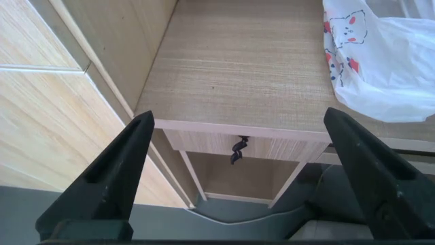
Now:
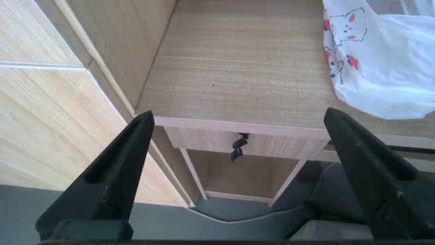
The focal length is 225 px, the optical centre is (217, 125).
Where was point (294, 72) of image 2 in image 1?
[294, 74]
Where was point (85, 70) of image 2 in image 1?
[84, 73]
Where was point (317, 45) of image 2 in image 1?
[317, 47]
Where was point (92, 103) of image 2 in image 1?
[90, 106]
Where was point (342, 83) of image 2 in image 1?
[342, 86]
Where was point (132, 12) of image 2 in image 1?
[131, 14]
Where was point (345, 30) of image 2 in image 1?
[345, 33]
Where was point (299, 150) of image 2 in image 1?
[299, 152]
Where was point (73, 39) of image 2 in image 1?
[71, 43]
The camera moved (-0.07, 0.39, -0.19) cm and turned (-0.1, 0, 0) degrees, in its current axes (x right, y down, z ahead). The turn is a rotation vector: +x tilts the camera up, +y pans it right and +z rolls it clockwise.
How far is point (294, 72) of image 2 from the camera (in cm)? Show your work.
In image 1: (294, 74)
Lens distortion: small
With the camera's turn undone = (294, 74) rotated by (0.1, 0, 0) degrees = (294, 74)
Parallax in y = 74 - 72 = 2 px, too small to triangulate
Depth: about 37.6 cm
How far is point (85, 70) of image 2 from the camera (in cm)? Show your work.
In image 1: (84, 73)
Lens distortion: small
With the camera's turn undone = (84, 73) rotated by (0.1, 0, 0) degrees = (84, 73)
Parallax in y = 73 - 70 = 3 px, too small to triangulate
Depth: about 25.1 cm
